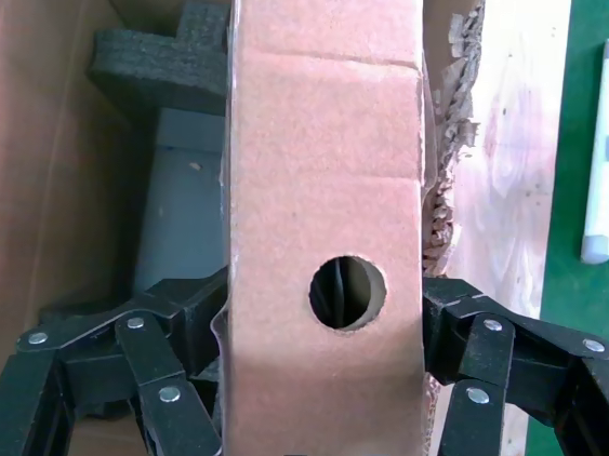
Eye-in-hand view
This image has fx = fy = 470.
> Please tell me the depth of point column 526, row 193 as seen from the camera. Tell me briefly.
About 116.4cm from the camera.
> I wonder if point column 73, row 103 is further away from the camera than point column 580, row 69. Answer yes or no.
No.
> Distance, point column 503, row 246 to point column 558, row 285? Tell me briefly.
approx 19.0cm
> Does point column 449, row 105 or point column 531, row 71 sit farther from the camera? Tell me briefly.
My answer is point column 531, row 71.
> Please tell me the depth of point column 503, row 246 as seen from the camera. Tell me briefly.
Approximately 114.8cm.
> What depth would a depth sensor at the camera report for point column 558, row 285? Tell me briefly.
Point column 558, row 285 sits about 119.2cm away.
